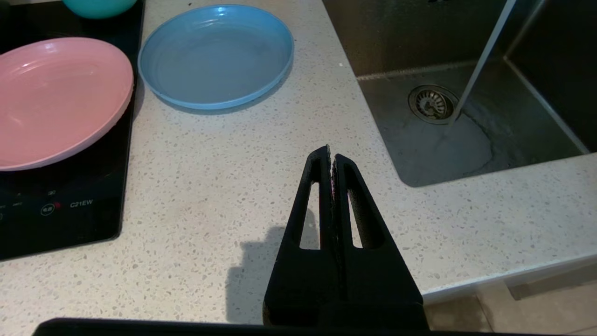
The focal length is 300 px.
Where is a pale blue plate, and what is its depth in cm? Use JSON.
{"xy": [216, 54], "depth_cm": 41.0}
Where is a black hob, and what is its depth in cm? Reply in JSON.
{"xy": [61, 197], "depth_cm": 29.5}
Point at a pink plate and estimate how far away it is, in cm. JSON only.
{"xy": [65, 75], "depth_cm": 37.0}
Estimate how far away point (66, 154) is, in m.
0.289
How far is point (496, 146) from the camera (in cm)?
61.2
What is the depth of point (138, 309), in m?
0.247
